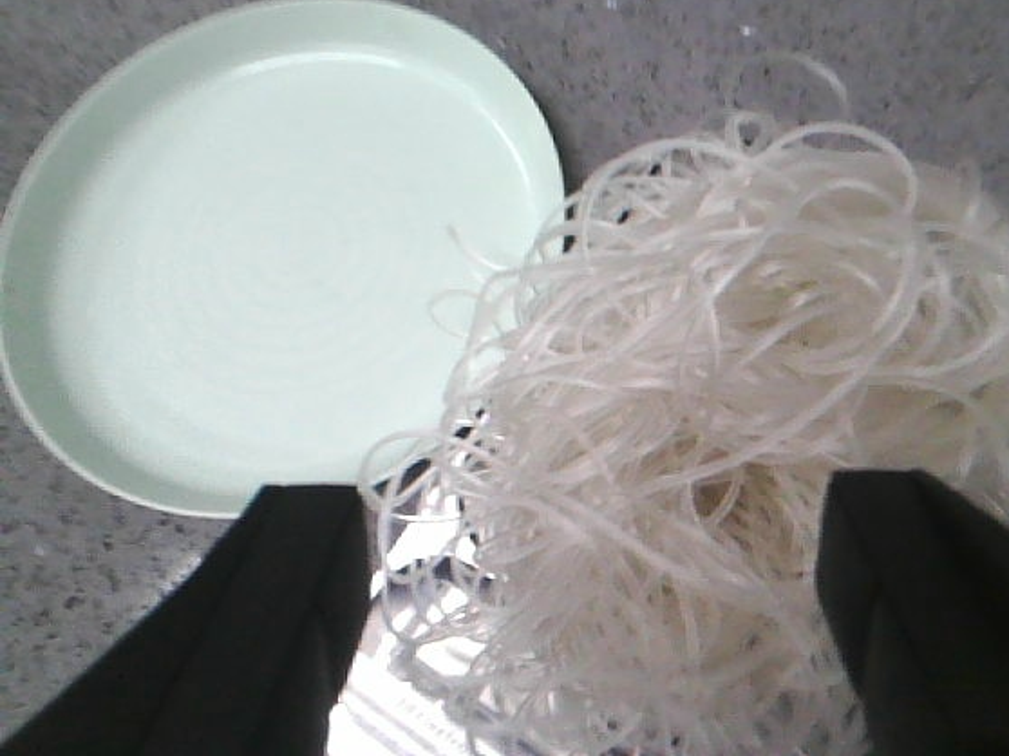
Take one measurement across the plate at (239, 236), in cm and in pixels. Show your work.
Actual size ≈ 18.1 cm
Edges: (117, 492), (396, 5)
Apparent size = √((396 − 117)² + (492 − 5)²) = 561 px
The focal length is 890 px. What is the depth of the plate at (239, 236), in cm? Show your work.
Depth = focal length × actual size / apparent size = 890 × 18.1 / 561 = 28.7 cm
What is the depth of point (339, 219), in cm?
29.9
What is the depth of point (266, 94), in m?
0.32
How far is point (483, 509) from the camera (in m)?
0.22
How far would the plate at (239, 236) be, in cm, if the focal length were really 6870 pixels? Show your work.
Depth = focal length × actual size / apparent size = 6870 × 18.1 / 561 = 221.7 cm
